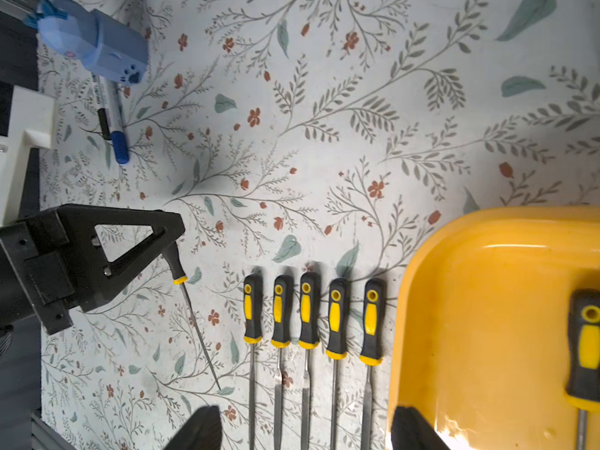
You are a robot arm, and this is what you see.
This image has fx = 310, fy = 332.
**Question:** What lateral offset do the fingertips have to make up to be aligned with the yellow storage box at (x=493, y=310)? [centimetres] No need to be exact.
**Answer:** 12 cm right

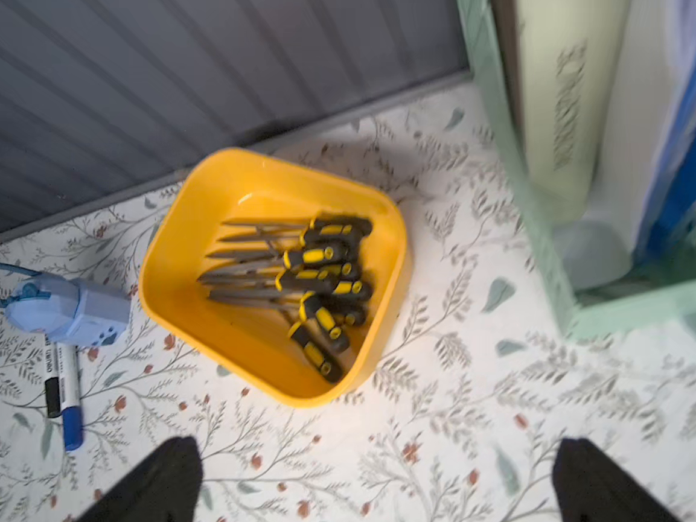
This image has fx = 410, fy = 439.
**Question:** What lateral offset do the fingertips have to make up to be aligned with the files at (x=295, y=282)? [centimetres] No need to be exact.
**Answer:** 8 cm left

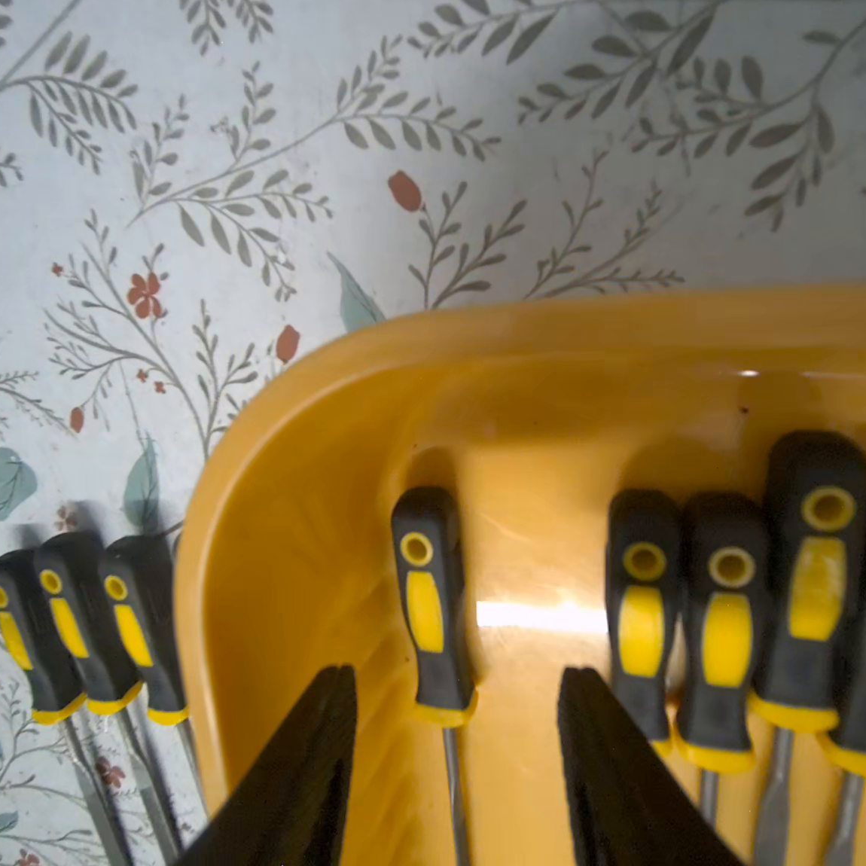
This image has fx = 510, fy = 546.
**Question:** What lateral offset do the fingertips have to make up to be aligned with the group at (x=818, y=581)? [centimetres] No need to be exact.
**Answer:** 7 cm right

